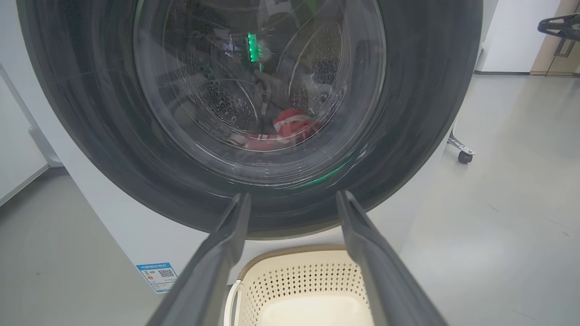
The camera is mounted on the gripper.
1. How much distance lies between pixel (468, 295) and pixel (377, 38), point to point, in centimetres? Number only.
71.5
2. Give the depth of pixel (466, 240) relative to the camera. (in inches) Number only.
30.2
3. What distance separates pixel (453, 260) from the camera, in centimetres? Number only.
68.4
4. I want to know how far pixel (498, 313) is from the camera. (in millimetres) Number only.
558
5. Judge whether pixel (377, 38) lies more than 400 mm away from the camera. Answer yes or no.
no
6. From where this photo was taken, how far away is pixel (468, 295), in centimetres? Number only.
58.9
